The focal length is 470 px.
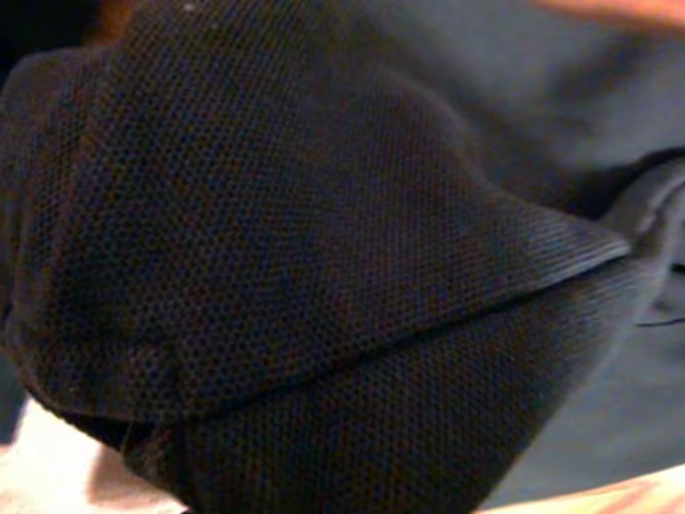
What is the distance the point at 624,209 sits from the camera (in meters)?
0.186

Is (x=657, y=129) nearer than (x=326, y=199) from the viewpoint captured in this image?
No

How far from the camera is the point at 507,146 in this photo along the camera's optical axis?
0.174m

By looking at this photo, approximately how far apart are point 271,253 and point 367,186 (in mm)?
18

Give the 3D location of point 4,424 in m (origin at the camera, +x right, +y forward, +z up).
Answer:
(-0.098, 0.127, -0.049)

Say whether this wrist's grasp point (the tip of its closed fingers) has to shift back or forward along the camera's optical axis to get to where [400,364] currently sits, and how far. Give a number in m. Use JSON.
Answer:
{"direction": "back", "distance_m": 0.038}

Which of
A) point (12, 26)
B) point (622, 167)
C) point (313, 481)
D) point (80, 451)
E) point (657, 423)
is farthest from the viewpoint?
point (657, 423)

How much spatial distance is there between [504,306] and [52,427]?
0.146 meters

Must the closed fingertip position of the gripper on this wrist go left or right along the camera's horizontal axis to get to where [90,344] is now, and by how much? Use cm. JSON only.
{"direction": "left", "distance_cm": 2.2}

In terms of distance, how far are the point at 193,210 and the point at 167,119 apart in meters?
0.012

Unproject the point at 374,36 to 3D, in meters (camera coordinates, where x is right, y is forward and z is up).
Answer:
(0.010, 0.143, 0.068)

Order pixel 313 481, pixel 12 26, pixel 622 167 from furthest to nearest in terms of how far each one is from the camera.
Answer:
pixel 622 167 > pixel 12 26 > pixel 313 481

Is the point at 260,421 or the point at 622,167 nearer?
the point at 260,421

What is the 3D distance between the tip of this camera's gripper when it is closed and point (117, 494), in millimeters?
105

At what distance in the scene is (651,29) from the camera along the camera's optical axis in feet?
0.650

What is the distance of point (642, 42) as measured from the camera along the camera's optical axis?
0.191 m

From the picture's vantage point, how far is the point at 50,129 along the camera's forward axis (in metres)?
0.059

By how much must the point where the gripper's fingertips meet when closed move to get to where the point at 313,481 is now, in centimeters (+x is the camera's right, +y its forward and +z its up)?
(0.4, -4.4, 0.9)

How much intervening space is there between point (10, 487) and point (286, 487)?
143 mm

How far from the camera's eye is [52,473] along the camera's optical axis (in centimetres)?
14.4

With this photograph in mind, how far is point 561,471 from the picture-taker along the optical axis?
230 mm

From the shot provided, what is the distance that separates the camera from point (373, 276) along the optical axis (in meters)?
0.059

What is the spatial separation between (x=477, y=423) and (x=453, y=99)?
12.9cm

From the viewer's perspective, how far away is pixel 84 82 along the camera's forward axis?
0.196 feet

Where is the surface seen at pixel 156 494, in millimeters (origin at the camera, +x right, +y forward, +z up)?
(-66, 160, -85)

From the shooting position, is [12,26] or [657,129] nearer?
[12,26]

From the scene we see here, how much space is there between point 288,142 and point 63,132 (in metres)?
0.030
